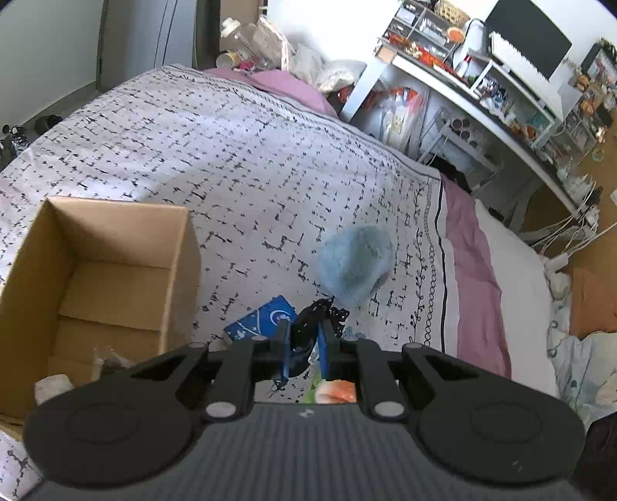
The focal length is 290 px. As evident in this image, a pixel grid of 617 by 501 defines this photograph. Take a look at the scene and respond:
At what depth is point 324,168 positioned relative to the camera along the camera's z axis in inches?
19.15

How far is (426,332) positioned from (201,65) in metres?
0.865

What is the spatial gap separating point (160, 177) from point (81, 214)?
6.59 inches

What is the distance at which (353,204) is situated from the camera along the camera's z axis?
442 millimetres

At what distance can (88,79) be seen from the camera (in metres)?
1.016

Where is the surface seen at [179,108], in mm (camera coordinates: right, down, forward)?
(-240, -283, 456)

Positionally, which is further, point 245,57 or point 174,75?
point 245,57

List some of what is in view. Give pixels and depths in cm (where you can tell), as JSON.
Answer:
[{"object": "dark monitor", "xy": [528, 34]}, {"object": "white desk", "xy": [497, 127], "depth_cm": 55.7}]

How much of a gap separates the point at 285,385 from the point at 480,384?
21.9cm

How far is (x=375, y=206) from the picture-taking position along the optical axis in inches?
18.43

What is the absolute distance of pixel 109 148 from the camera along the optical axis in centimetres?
34.9

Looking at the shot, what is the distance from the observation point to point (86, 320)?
0.214 meters

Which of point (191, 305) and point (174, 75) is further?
point (174, 75)

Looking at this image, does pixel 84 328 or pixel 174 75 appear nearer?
pixel 84 328

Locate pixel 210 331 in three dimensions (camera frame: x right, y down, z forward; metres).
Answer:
(-0.091, 0.071, 0.260)

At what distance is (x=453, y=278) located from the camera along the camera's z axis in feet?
1.472

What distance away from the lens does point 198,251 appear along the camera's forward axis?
252 millimetres

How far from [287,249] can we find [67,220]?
252 mm
